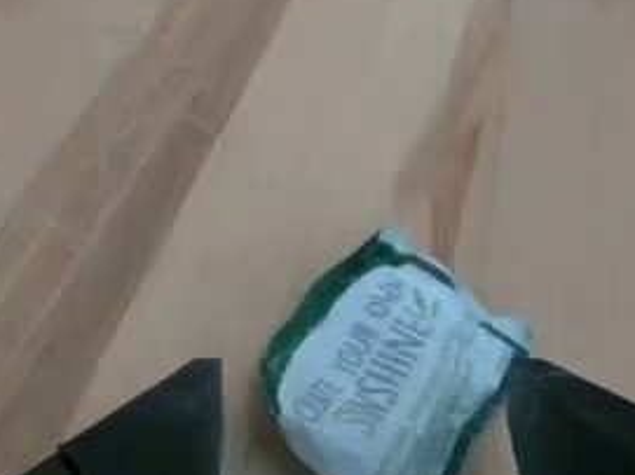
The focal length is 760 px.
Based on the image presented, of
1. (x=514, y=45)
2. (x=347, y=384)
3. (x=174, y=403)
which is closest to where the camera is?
(x=174, y=403)

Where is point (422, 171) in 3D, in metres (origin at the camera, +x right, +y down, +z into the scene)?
(0.020, -0.012, 0.146)

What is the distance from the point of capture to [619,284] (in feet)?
0.47

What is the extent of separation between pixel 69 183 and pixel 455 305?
6.8cm

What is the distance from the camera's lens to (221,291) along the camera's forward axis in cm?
12.1

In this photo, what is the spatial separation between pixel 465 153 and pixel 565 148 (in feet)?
0.08

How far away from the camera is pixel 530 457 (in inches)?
3.86

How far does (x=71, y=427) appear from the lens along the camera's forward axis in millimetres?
103

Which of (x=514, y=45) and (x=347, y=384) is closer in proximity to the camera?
(x=347, y=384)

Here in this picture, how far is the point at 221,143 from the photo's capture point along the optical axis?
0.14 meters

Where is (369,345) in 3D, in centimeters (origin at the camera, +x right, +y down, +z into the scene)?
(0.8, 1.7, 11.7)

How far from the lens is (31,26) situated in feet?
0.47

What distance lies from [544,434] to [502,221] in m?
0.06

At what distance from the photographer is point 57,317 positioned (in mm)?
112

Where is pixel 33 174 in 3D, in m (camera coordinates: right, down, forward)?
(-0.047, -0.011, 0.125)

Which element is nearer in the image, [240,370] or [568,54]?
[240,370]

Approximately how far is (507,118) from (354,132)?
35 millimetres

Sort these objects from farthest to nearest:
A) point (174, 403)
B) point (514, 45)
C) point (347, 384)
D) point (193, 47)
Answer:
point (514, 45) → point (193, 47) → point (347, 384) → point (174, 403)

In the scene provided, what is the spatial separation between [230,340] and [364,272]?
0.081ft

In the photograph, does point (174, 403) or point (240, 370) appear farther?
point (240, 370)

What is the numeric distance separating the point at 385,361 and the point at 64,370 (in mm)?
48

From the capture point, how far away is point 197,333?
116 mm

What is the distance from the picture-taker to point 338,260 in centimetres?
12.9
